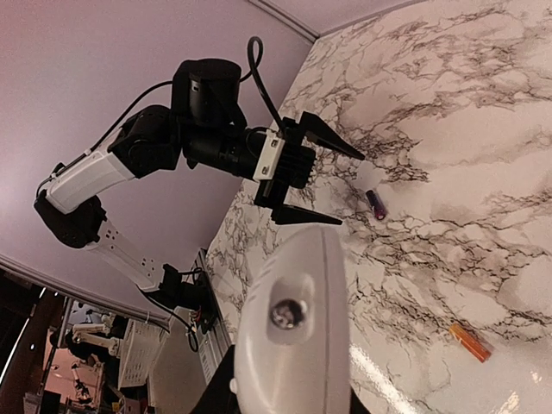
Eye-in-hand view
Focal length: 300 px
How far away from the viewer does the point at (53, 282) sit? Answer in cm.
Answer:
74.2 centimetres
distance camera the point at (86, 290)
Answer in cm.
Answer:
79.3 centimetres
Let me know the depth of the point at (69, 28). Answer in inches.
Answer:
22.7 inches
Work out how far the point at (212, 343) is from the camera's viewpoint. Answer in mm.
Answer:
572 millimetres
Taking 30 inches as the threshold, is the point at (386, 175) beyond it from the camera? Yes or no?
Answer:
no
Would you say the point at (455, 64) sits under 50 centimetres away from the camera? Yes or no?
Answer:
yes
